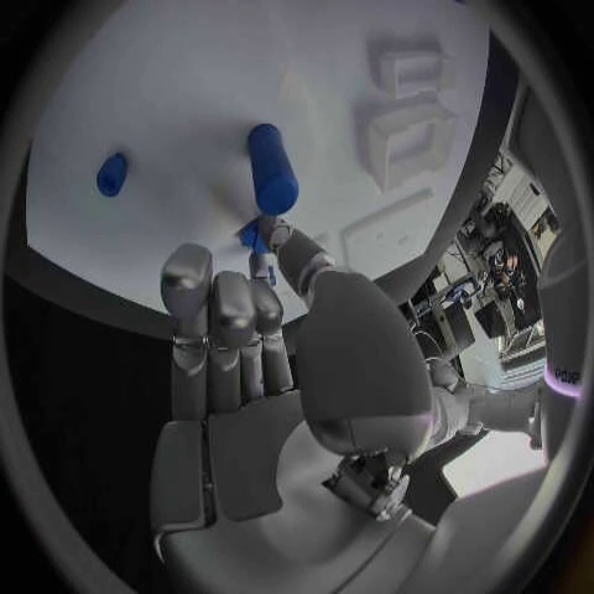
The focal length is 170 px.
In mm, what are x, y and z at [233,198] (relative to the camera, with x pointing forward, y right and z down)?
(91, -35, -47)

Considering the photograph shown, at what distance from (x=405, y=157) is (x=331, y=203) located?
7.1 centimetres

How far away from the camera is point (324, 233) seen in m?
0.148

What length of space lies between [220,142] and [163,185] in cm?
3.7

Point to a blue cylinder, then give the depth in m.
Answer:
(272, 168), 0.050 m

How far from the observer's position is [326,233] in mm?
148

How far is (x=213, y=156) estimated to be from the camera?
0.067 m

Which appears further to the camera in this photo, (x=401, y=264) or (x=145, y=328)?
(x=401, y=264)

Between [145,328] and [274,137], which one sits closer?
[274,137]

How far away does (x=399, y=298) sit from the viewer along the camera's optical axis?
1.543 ft

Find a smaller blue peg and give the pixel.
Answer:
(111, 173)

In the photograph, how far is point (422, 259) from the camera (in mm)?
291

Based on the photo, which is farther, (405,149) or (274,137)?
(405,149)

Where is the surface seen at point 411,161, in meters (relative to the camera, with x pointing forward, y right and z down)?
(0.094, 0.095, -0.086)

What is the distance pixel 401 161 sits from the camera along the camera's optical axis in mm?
96

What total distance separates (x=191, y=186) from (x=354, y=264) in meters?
0.190

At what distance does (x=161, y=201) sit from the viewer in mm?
74

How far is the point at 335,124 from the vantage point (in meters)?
0.073
